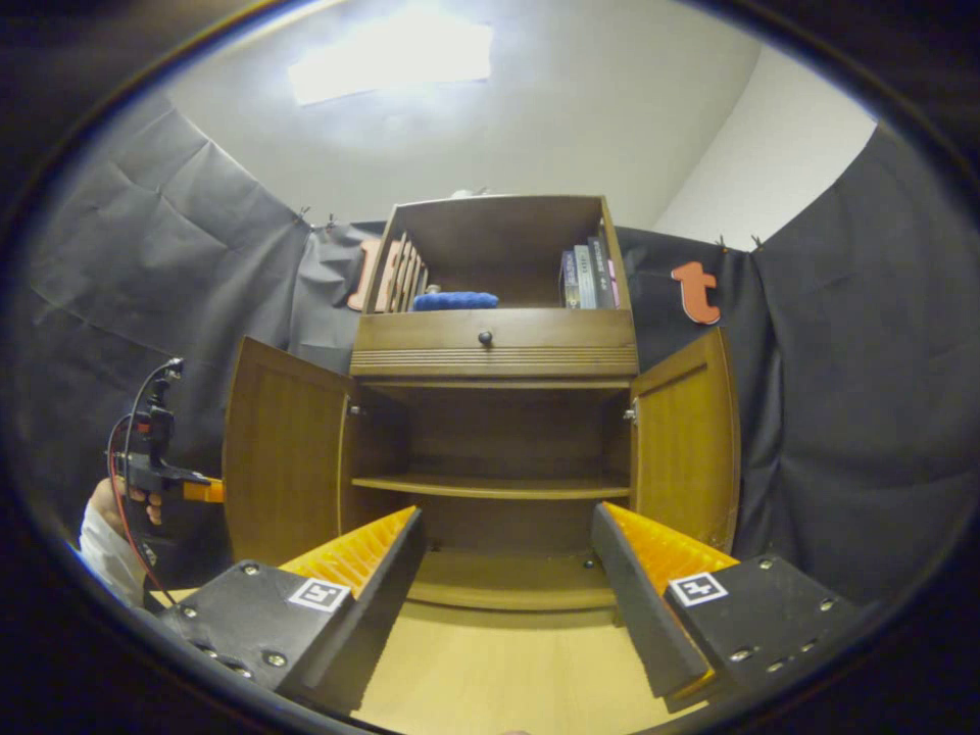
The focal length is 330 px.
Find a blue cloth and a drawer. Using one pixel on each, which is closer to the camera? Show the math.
Blue cloth: pixel (456, 299), depth ≈ 64.4 cm
Drawer: pixel (574, 343), depth ≈ 57.3 cm
Compare the depths: 57.3 < 64.4
Closer to the camera: drawer
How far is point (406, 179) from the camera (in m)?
1.806
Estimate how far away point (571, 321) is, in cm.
58.6
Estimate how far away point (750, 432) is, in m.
0.845
